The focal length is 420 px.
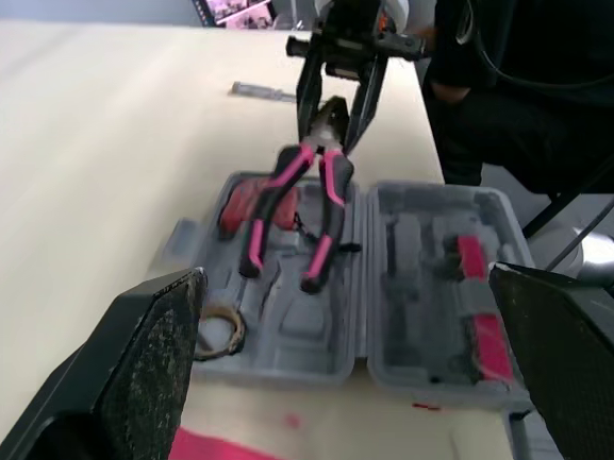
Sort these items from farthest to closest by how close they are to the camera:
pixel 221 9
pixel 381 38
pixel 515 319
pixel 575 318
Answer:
pixel 221 9 → pixel 381 38 → pixel 515 319 → pixel 575 318

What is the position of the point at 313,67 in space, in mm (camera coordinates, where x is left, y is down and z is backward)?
(-5, -114, -297)

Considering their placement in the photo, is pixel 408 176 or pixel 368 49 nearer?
pixel 368 49

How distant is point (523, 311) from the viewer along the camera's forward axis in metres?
0.089

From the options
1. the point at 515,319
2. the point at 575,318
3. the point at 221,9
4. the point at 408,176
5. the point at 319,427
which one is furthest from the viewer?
the point at 221,9

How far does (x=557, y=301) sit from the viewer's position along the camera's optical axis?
7.5cm

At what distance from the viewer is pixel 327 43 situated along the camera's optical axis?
0.292 metres

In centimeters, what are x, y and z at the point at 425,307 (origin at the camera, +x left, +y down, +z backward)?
(-7.8, 5.1, -27.5)

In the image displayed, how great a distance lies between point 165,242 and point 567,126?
859 mm

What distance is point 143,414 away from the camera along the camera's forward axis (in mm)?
66

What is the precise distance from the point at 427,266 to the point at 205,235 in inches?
6.40

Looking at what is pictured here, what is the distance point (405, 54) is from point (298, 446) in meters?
0.257

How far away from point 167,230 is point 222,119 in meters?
0.191

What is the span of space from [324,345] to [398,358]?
4.4 centimetres

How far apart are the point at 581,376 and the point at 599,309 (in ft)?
0.038

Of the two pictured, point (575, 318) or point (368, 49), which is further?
point (368, 49)

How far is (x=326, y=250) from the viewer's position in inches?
10.30

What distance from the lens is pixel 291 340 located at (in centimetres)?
25.5

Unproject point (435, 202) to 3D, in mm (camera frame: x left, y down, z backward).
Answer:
(-110, -23, -358)

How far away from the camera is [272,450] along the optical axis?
216 mm

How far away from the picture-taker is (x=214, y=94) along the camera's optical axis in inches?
20.68

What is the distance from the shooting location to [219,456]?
207mm
